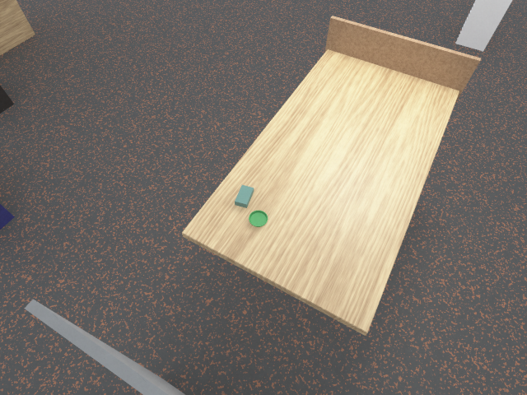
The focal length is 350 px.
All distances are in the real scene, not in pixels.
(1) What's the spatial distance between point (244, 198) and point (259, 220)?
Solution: 8.6 cm
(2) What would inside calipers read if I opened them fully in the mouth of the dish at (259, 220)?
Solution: 5.6 cm
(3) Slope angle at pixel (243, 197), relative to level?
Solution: 1 degree
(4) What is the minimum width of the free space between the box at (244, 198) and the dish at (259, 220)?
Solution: 2.7 cm
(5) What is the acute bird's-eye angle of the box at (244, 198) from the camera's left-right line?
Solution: 72 degrees
